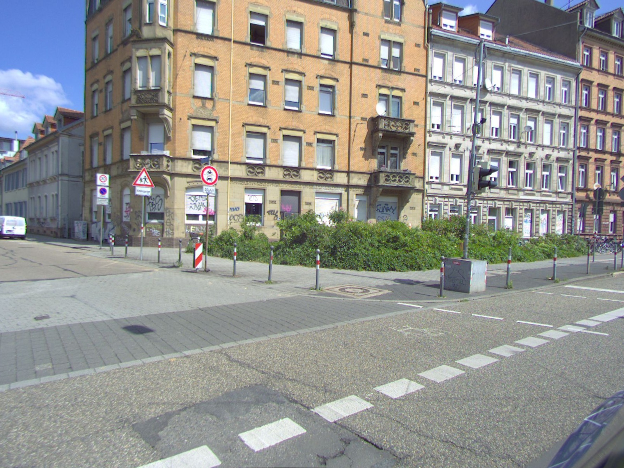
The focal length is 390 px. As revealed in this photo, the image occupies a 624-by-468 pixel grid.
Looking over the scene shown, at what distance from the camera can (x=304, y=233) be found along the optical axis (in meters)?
14.9

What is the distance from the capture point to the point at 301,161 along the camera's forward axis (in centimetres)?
2410

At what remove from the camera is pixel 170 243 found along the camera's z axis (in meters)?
21.0

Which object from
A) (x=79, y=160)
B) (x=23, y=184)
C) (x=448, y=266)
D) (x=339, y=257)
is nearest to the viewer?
(x=448, y=266)

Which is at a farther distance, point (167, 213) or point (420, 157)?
point (420, 157)

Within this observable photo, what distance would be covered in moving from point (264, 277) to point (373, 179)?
16.6m

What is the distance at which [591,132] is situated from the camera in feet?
113

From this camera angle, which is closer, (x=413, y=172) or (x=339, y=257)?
(x=339, y=257)

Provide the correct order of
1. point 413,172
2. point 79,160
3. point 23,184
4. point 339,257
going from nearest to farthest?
point 339,257, point 413,172, point 79,160, point 23,184

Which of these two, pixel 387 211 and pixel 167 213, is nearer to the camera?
pixel 167 213

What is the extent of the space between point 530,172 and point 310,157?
1890cm

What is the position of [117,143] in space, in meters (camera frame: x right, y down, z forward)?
(-11.72, -5.24, 22.62)

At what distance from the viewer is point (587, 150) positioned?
112 ft

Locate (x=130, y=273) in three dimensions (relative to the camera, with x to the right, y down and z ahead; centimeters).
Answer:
(-541, 115, 1122)

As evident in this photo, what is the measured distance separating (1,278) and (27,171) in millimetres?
35032

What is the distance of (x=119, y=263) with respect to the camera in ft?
46.1

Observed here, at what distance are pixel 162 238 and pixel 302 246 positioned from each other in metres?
10.6

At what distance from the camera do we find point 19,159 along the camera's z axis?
43547 millimetres

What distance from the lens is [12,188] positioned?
42.2 m

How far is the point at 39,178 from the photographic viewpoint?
3399 centimetres

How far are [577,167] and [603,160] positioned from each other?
3.57 meters

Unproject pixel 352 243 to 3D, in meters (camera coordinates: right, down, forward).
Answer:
(1.38, 0.31, 13.48)

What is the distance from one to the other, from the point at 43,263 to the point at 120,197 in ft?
32.9
